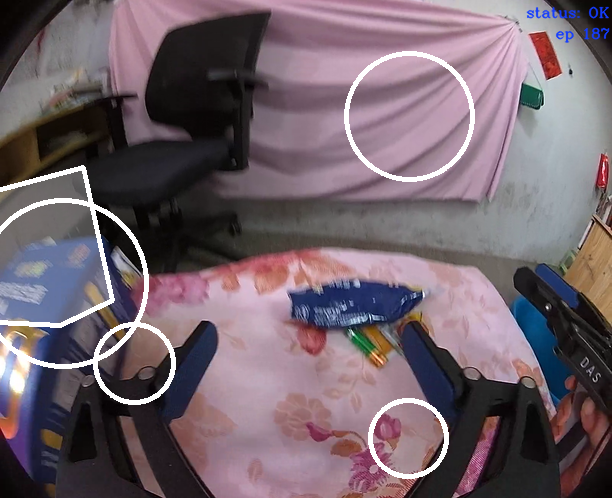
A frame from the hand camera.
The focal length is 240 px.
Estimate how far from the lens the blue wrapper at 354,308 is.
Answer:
around 18.0 cm
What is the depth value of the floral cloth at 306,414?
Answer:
around 11.6 cm
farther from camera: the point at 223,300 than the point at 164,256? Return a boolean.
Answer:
false
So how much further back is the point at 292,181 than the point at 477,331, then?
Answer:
around 70.4 cm
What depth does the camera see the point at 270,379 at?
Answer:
around 13.2 cm
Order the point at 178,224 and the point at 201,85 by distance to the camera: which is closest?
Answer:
the point at 201,85
